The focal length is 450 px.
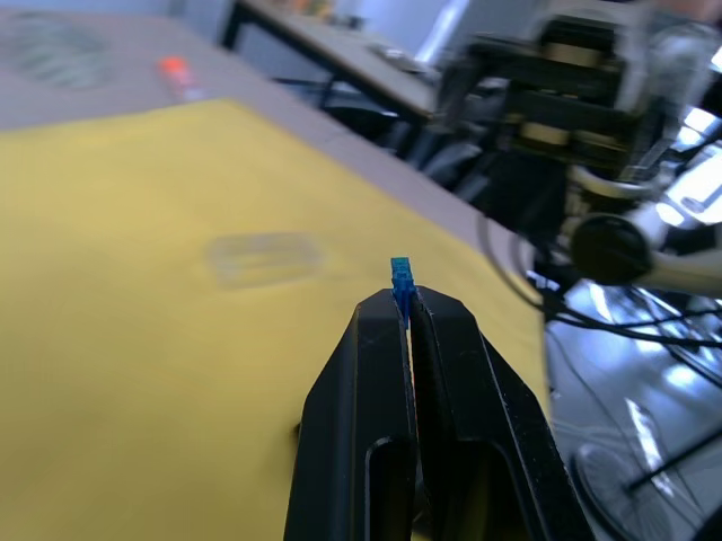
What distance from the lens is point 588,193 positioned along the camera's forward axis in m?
0.322

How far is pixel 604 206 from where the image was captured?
1.073ft

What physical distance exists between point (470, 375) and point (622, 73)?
0.619 ft

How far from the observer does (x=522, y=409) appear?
0.205 feet

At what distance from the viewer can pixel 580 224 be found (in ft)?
1.137

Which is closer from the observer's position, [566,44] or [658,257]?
[566,44]

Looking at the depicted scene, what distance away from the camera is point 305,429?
0.060 m

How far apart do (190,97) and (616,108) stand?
0.535 meters

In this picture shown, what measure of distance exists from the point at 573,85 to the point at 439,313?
0.169 metres

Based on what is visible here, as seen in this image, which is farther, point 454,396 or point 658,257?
point 658,257

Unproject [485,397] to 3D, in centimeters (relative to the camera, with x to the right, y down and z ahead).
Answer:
(1.8, 1.8, 6.2)

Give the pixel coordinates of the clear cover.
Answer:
(262, 257)

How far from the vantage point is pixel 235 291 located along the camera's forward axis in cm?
34.2

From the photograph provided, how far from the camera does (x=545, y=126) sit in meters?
0.209

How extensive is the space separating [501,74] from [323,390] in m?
0.188

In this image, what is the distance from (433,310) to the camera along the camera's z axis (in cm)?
7.9

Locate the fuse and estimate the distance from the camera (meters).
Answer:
(401, 274), 0.100 meters

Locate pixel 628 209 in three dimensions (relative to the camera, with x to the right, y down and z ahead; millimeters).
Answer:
(201, -44, 325)

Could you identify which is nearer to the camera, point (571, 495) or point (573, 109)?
point (571, 495)
